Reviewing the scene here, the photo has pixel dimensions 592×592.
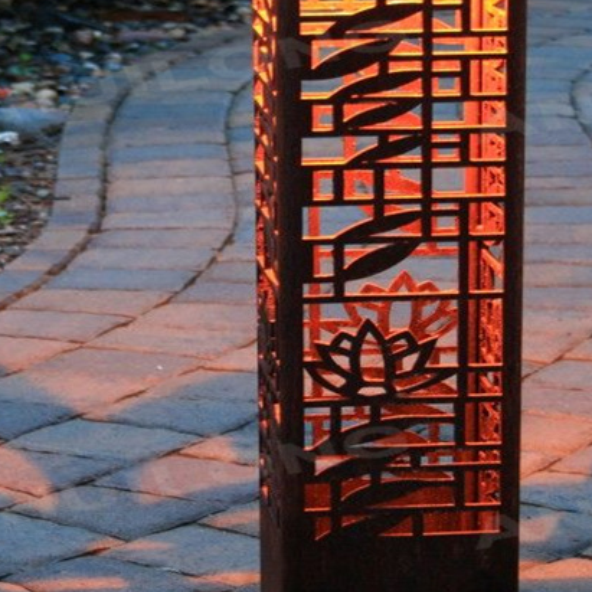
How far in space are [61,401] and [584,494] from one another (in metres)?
1.44

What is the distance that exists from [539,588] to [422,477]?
136 centimetres

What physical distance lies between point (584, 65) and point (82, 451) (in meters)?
6.71

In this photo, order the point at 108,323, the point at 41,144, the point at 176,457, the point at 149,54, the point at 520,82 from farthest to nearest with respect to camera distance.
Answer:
the point at 149,54 → the point at 41,144 → the point at 108,323 → the point at 176,457 → the point at 520,82

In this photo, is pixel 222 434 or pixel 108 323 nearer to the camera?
pixel 222 434

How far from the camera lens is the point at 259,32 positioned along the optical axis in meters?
4.60

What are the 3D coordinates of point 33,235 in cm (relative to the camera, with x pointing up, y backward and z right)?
(18, -994, -76)

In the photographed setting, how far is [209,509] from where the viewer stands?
6.51 m

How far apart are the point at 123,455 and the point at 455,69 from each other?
2666mm

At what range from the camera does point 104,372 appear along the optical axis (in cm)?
786

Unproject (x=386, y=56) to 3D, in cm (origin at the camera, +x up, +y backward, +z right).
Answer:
(31, -435, 12)

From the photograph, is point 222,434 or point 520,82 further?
point 222,434

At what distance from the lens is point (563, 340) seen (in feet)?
26.7

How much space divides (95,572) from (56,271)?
3298 mm

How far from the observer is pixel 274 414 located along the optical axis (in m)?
4.61

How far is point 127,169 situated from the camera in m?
11.0

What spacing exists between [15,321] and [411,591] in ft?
13.3

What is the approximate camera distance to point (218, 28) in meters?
15.3

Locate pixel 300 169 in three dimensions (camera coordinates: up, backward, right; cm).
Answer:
(16, -432, 1)

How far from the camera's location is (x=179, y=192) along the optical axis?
413 inches

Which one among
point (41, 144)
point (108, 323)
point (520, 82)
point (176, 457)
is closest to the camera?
point (520, 82)

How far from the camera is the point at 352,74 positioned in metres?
4.44

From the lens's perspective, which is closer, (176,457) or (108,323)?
(176,457)
